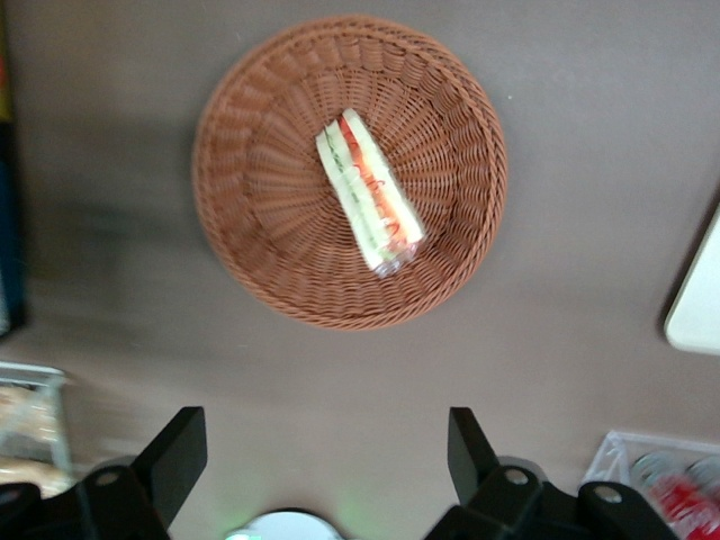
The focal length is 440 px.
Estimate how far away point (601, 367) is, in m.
0.537
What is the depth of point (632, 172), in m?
0.446
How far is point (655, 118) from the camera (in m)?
0.425
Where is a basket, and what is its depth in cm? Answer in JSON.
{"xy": [259, 225], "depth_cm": 46.7}
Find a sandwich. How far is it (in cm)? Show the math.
Location: (369, 191)
Edges: (341, 206), (395, 179)
Apparent size = √((395 − 341)² + (206 − 179)²) = 60 px
Actual size ≈ 5.2 cm
Depth = focal length × actual size / apparent size = 440 × 5.2 / 60 = 38.1 cm
